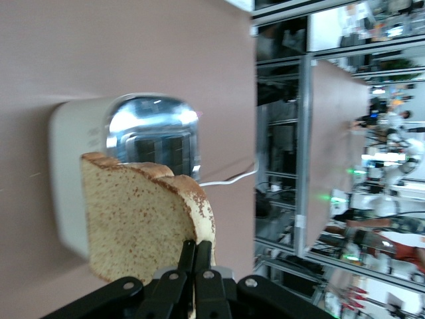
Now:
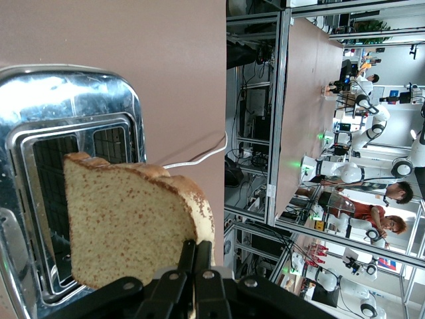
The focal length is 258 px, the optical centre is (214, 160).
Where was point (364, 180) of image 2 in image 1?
[400, 214]
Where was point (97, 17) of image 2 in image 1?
[160, 66]
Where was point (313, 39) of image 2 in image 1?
[336, 78]
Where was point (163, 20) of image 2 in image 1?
[205, 66]
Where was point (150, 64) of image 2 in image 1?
[194, 100]
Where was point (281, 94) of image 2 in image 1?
[307, 127]
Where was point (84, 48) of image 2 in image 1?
[149, 88]
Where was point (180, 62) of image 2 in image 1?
[217, 98]
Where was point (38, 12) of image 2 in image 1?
[124, 65]
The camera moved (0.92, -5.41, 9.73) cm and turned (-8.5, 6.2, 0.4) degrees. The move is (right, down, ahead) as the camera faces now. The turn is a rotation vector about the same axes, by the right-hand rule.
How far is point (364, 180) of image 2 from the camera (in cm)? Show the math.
In image 1: (400, 214)
Lens distortion: small
Corrected for the turn = (400, 214) rotated by (8.5, -6.2, -0.4) degrees = (358, 172)
Parallax in y = 172 - 180 = -8 px, too small to triangulate
Depth by eye ~ 184.4 cm
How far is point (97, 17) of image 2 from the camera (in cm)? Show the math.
In image 1: (160, 66)
Lens distortion: small
Corrected for the turn = (160, 66) rotated by (8.5, -6.2, -0.4) degrees = (124, 17)
Parallax in x = 124 - 97 = 27 px
Pixels from centre = 124 - 214 = -90 px
Depth = (focal length * move right - pixels from centre * move ahead) / parallax = (258 * 0.92 - (-90) * 9.73) / 27 = (237.36 - (-875.7)) / 27 = 1113.06 / 27 = 41.2 cm
